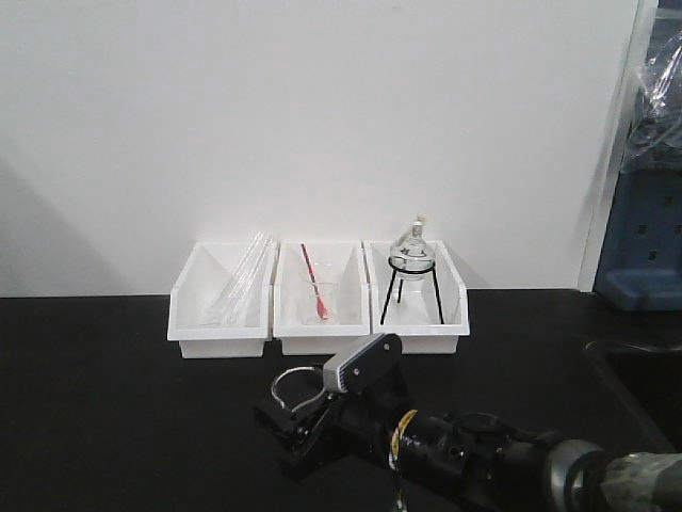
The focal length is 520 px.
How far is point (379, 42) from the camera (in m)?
0.873
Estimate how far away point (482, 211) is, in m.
0.996
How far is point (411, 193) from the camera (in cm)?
98.1
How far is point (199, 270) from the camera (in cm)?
99.0
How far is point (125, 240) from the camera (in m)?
1.008
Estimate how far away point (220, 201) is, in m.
0.971
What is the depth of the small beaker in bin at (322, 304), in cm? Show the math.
Edge pixels: (303, 304), (340, 304)
Actual size ≈ 7.0 cm
Size in pixels = 340 - 303 = 37 px
Distance = focal length · actual size / size in pixels = 520 · 7.0 / 37 = 98.4 cm
